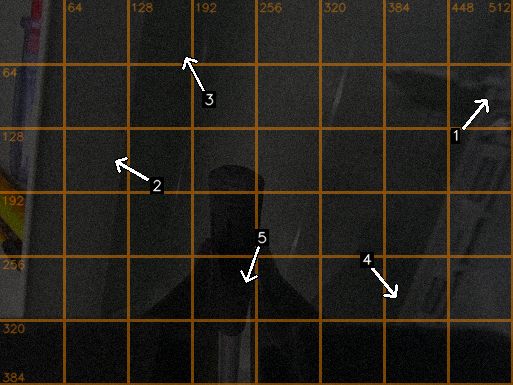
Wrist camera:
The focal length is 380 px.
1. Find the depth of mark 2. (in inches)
Its depth is about 6.9 inches.
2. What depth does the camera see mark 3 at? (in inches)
Roughly 11.0 inches.
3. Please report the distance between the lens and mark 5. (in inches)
About 5.4 inches from the camera.
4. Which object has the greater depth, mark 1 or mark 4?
Mark 4 is further away.
